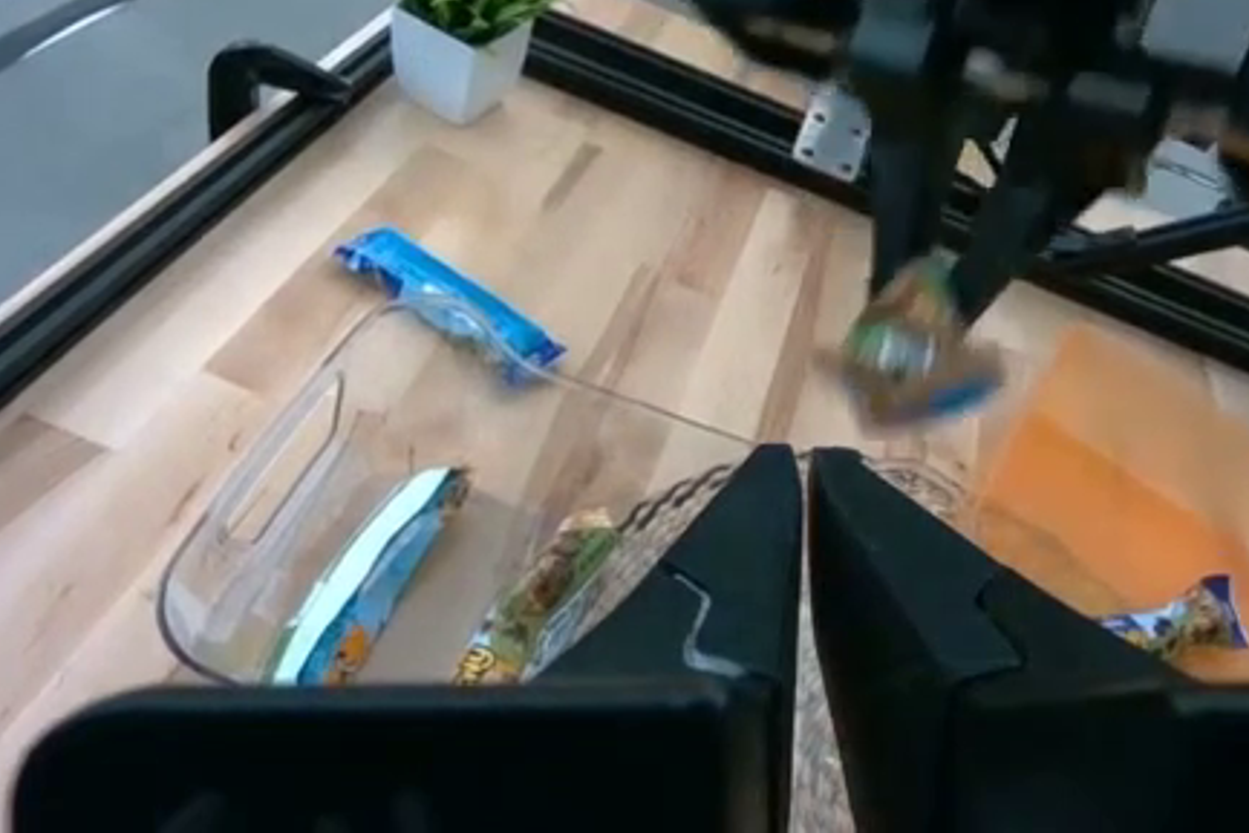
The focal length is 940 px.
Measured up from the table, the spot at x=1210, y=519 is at 0 millimetres.
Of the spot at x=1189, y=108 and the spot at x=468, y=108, the spot at x=468, y=108 is lower.
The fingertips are 298 millimetres off the table.
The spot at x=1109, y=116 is 292 millimetres above the table.
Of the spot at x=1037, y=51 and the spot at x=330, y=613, the spot at x=1037, y=51 is higher.
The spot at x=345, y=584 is 31 millimetres above the table.
